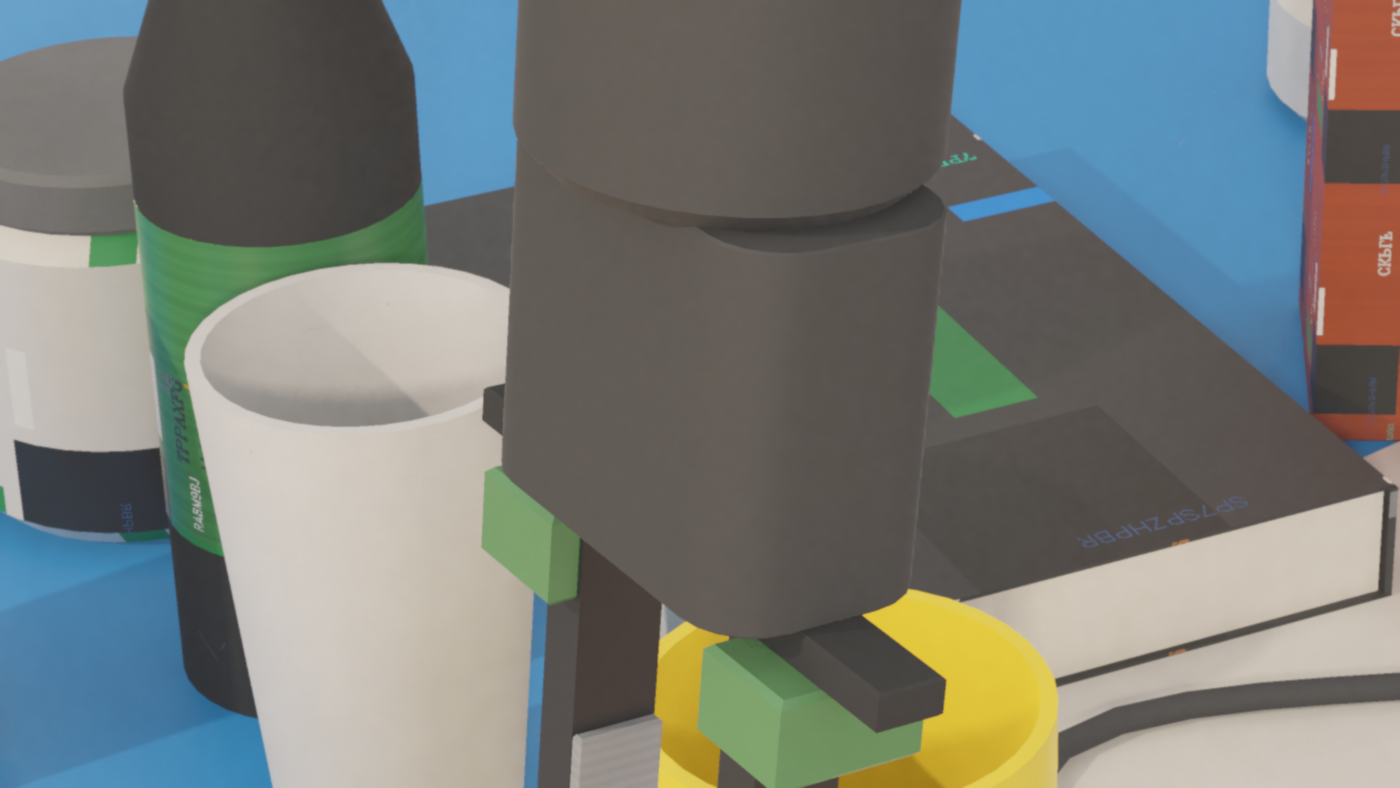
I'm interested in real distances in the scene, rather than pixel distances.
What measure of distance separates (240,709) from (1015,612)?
169 mm

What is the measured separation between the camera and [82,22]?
122.2 centimetres

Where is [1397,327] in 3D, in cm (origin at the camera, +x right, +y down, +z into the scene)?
(16.4, -1.6, 96.6)

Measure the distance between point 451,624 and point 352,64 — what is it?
0.12m

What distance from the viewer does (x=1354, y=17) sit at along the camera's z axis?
929mm

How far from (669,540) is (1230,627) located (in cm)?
39.3

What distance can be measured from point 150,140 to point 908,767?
20.3 centimetres

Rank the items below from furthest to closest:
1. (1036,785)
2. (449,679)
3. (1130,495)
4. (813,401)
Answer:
(1130,495) > (449,679) > (1036,785) > (813,401)

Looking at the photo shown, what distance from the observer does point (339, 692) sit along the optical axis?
802mm

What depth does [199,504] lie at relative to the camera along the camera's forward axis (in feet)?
2.86

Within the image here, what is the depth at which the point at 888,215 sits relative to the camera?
1.714 ft

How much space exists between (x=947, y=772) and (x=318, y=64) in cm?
19.2

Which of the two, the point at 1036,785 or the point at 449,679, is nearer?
the point at 1036,785

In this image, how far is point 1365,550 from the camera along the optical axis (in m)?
0.91

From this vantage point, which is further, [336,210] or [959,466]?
[959,466]

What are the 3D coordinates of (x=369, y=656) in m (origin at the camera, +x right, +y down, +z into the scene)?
(-0.064, 0.051, 0.796)

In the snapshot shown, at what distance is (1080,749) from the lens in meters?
0.87

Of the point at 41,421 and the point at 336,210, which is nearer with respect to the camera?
the point at 336,210

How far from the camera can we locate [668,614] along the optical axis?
90.2cm

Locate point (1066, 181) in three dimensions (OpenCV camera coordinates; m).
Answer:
(0.099, -0.057, 1.110)

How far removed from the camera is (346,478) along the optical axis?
772 millimetres

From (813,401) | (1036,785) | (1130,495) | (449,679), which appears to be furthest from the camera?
(1130,495)

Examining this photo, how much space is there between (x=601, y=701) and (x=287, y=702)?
231mm
